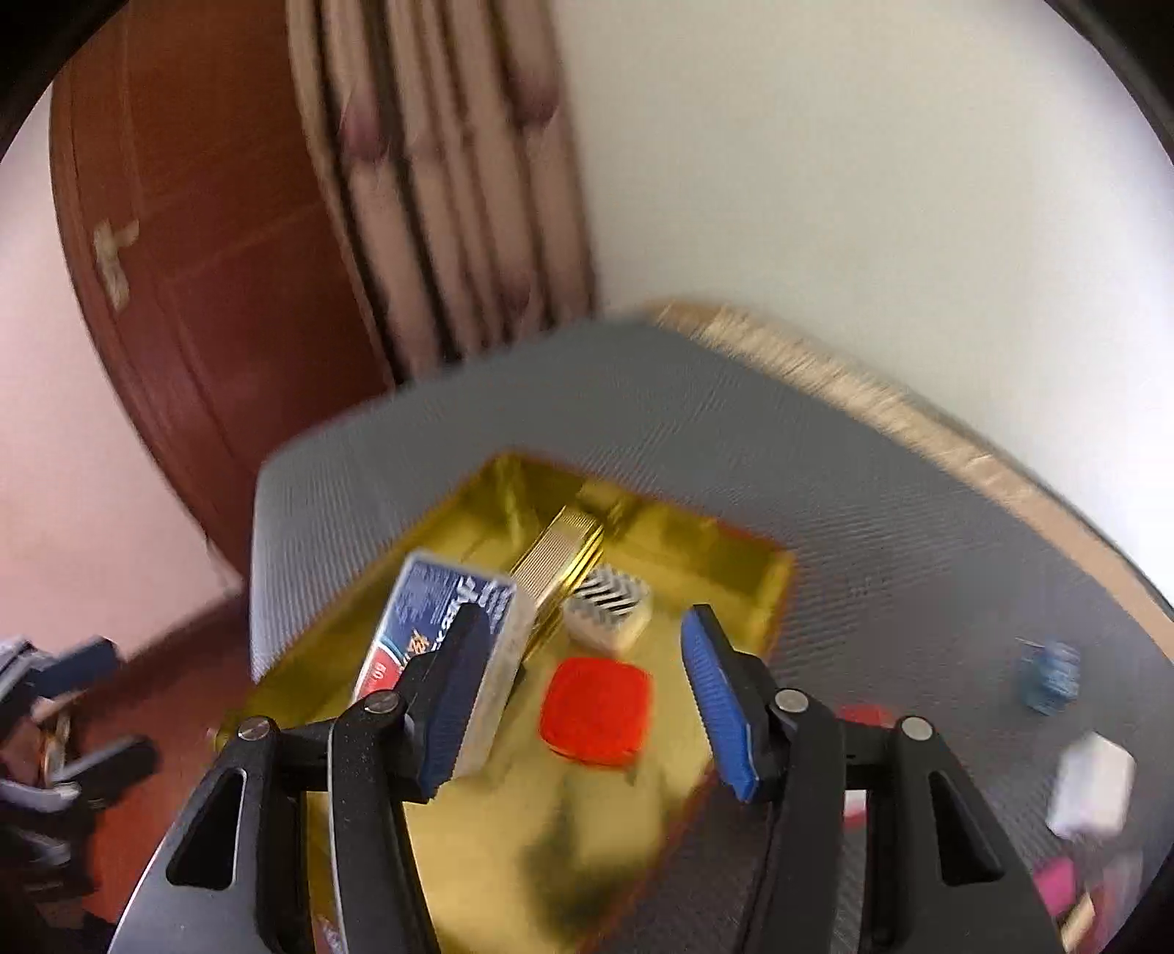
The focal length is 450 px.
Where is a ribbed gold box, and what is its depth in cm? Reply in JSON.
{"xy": [560, 547], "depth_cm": 24.1}
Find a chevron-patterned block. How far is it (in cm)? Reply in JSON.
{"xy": [608, 605], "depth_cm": 20.1}
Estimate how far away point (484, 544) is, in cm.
26.8
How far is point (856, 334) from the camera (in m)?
0.39
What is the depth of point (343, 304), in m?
0.70
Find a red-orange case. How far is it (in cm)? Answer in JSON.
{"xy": [596, 710], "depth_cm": 17.7}
